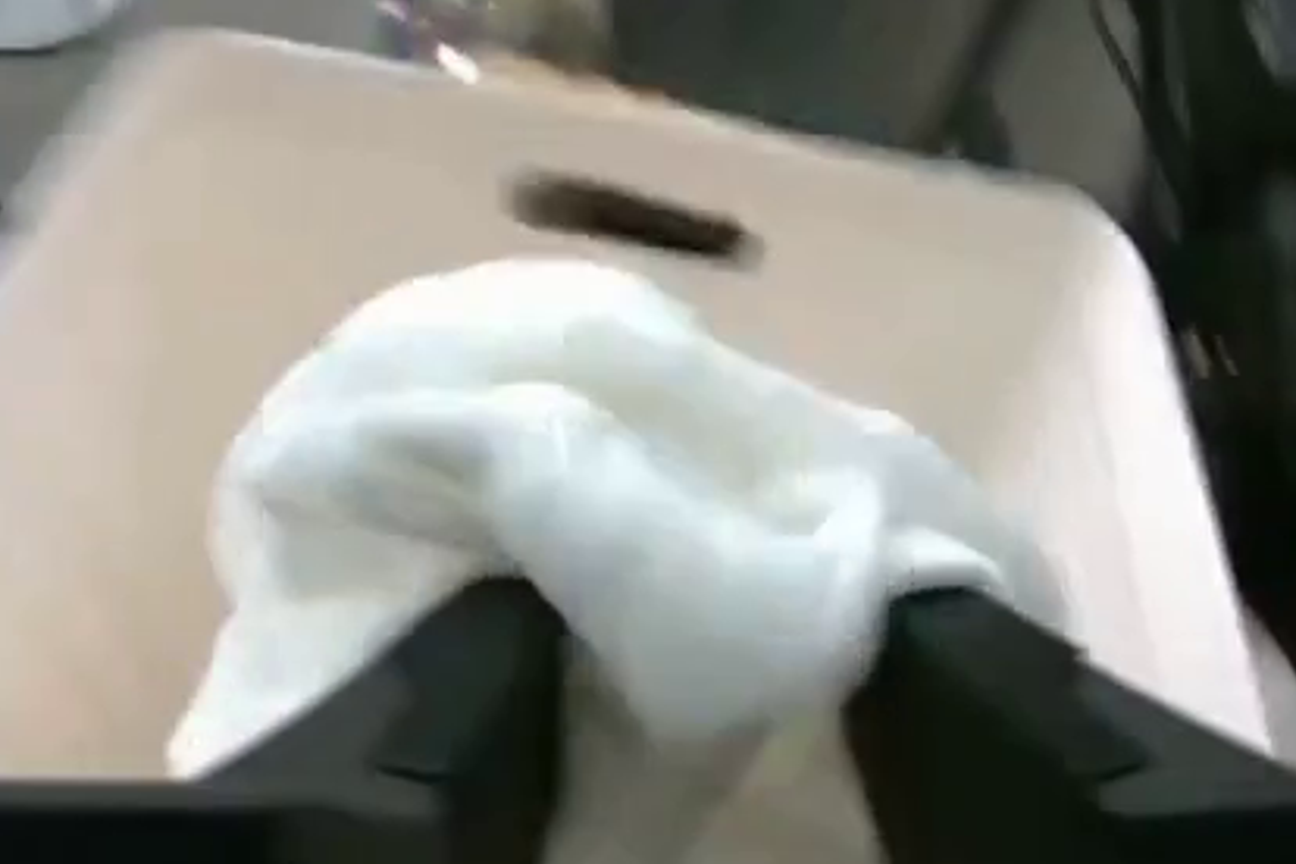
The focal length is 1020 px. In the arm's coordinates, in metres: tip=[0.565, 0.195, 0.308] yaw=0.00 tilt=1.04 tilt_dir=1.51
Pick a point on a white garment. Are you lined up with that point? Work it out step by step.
White garment: at (615, 474)
Going straight down, the gripper lands at: (715, 583)
Offset right in the picture ≈ -0.013 m
Offset up in the picture ≈ -0.002 m
Picture right, in the arm's axes = (cos(yaw), sin(yaw)) = (cos(0.00), sin(0.00)) = (1.000, 0.000)
Picture up, in the arm's axes = (-sin(yaw), cos(yaw)) = (0.000, 1.000)
Move = offset right × picture right + offset up × picture up = -0.013 × (1.000, 0.000) + (-0.002) × (0.000, 1.000) = (-0.013, -0.002) m
New position = tip + move = (0.565, 0.195) + (-0.013, -0.002) = (0.552, 0.193) m
Length of the move = √((-0.013)² + (-0.002)²) = 0.013 m
Lined up (within 0.02 m)? 0.013 < 0.02, so yes
